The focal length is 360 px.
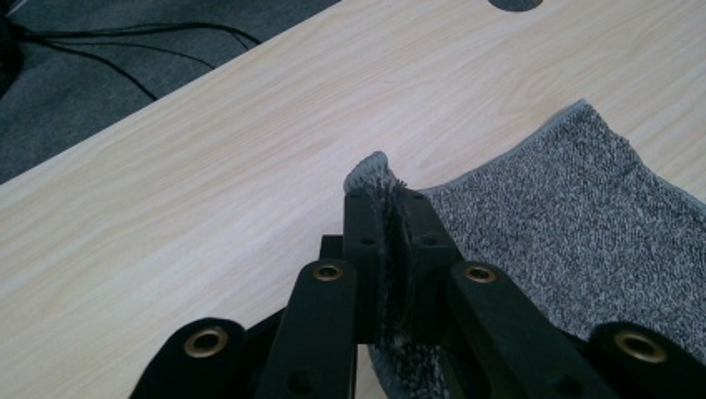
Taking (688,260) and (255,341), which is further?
(688,260)

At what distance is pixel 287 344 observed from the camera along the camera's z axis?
56 millimetres

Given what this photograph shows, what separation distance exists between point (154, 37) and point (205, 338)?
146.5cm

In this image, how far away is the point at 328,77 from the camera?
286 mm

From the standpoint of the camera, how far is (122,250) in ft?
0.792

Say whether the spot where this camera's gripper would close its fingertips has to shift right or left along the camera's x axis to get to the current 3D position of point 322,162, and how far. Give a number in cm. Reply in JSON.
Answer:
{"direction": "left", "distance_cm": 3.1}

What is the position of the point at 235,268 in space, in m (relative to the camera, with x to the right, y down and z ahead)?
(-0.075, 0.044, 0.231)

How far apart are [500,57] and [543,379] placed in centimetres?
28.3

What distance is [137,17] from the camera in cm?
127.8

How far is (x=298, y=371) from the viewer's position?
5.2 cm

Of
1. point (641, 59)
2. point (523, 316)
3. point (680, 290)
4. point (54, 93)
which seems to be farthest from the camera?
point (54, 93)

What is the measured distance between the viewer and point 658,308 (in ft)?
0.651

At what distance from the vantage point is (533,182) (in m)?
0.231

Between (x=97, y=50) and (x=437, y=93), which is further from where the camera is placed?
(x=97, y=50)

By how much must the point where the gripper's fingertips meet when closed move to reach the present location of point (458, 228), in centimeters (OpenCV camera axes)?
(5.5, 1.0, 10.9)

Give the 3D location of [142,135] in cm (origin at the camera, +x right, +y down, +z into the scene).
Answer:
(-16.3, -5.0, 27.8)

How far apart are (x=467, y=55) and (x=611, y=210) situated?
0.500 feet

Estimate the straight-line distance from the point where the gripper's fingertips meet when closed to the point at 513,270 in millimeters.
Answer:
133

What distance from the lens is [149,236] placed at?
0.800 ft

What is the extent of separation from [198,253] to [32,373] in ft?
0.379

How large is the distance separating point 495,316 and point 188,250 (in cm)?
22.1

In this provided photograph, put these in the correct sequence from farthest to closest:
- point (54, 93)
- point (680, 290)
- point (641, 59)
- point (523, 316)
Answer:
point (54, 93) > point (641, 59) > point (680, 290) > point (523, 316)

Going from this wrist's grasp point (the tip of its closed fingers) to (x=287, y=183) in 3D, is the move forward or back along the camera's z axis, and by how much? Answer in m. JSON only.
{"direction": "forward", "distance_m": 0.138}

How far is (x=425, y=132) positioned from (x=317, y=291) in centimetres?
20.9

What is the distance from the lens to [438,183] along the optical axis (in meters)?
0.243

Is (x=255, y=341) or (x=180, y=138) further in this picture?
(x=180, y=138)

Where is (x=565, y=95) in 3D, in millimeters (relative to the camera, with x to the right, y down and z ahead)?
(155, -76, 263)
